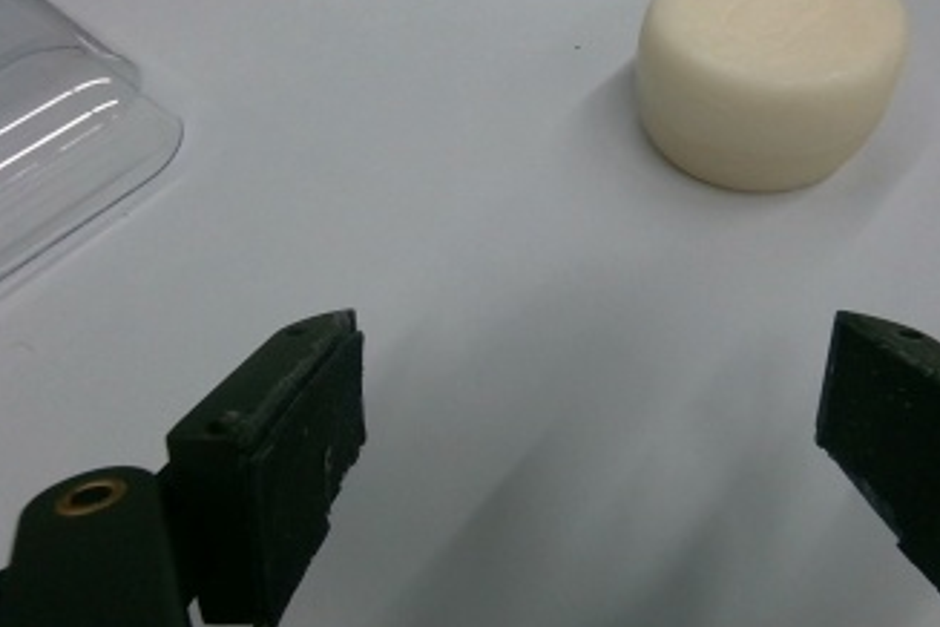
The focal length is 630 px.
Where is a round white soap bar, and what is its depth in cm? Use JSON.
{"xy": [771, 38], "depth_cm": 14.6}
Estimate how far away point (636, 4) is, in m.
0.220
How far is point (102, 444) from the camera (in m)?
0.149
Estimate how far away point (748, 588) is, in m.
0.124
